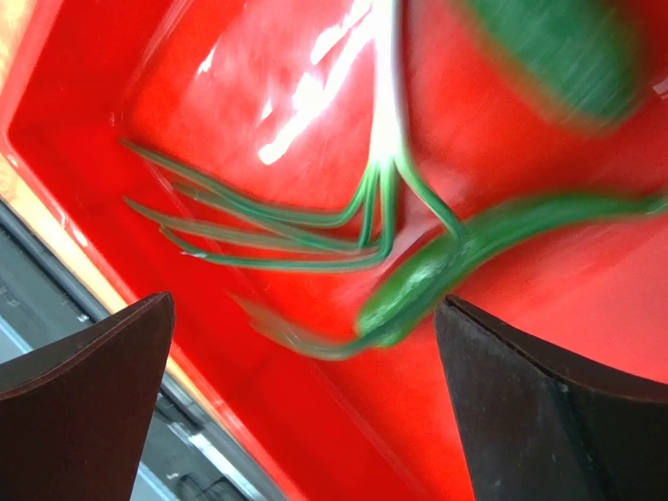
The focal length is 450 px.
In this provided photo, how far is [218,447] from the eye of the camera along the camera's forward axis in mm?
429

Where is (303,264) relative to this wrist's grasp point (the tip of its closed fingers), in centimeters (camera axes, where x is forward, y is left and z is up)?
(15.1, 1.0, 0.8)

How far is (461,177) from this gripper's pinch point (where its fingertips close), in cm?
13.2

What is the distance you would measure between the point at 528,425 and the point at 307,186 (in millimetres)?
209

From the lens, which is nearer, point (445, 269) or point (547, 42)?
point (547, 42)

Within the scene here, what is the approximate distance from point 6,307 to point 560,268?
53.5cm

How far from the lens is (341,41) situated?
235 millimetres

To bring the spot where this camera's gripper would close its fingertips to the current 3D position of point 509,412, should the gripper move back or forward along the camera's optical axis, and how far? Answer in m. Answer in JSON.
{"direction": "back", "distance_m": 0.053}

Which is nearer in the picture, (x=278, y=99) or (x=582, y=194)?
(x=582, y=194)

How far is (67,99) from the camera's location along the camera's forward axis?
0.263 m

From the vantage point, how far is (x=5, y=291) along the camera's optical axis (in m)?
0.458

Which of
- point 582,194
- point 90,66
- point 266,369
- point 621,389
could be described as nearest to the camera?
point 621,389

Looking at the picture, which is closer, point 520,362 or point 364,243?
point 520,362

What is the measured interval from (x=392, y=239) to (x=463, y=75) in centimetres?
9.3

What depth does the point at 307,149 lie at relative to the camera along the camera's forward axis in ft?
0.876

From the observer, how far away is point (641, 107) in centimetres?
20.0

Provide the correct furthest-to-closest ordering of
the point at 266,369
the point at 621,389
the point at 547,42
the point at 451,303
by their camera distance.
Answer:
the point at 266,369
the point at 547,42
the point at 451,303
the point at 621,389

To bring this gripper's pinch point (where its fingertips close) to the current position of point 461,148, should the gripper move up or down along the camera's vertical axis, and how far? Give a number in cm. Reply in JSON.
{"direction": "up", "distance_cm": 6.9}

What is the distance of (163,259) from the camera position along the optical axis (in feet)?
0.976

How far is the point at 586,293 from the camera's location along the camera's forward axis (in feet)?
0.788

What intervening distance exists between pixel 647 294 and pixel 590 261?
3.0cm

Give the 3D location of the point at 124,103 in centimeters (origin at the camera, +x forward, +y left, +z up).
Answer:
(30.0, 14.5, 10.2)

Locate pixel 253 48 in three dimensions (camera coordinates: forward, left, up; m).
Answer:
(0.255, 0.047, 0.117)

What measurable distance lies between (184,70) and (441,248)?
0.629ft

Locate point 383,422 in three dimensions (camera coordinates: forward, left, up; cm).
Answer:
(33.0, -3.6, -12.6)

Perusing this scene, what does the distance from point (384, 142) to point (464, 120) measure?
41 mm

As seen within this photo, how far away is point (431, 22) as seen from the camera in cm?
21.7
